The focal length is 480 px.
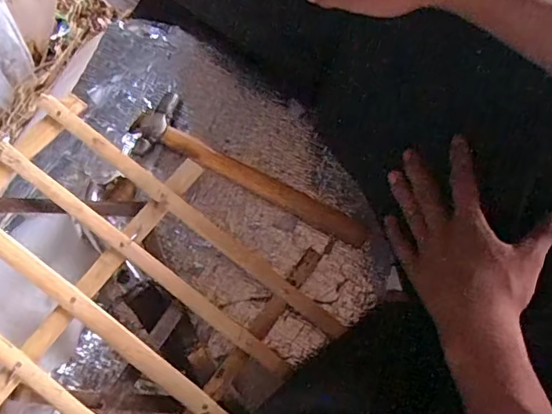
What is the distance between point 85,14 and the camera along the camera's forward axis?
3.741ft

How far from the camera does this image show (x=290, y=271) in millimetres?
494

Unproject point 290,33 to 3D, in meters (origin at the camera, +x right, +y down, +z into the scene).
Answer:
(0.016, -0.191, 0.528)

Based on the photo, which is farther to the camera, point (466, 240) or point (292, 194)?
point (292, 194)

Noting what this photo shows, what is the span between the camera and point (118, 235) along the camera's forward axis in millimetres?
456

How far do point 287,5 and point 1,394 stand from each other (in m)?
0.47

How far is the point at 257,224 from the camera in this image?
1.678 ft

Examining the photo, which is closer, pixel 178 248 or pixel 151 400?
pixel 151 400

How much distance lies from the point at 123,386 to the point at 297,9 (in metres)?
0.41

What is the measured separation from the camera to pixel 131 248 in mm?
456

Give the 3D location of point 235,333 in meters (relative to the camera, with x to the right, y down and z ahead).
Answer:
(-0.039, 0.121, 0.455)

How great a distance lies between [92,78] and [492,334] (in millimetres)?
492

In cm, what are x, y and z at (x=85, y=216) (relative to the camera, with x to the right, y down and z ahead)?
(-18.6, 1.0, 45.4)

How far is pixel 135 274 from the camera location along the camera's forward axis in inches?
18.36

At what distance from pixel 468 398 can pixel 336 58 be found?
1.134 ft

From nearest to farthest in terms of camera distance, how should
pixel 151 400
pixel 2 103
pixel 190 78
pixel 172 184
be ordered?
pixel 151 400, pixel 172 184, pixel 190 78, pixel 2 103

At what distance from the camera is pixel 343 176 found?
53.5 cm

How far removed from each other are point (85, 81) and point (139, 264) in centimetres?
25.2

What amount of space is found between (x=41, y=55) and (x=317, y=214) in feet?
3.07

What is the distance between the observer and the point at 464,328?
1.188ft

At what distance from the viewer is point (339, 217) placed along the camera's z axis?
0.52 metres

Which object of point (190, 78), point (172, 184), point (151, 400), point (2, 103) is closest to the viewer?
point (151, 400)

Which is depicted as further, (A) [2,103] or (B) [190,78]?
(A) [2,103]
